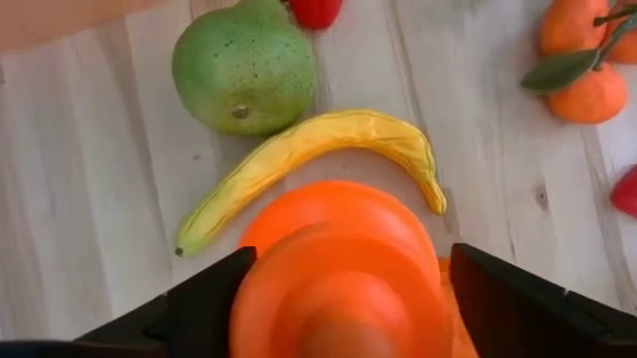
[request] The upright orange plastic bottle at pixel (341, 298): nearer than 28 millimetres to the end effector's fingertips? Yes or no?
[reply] no
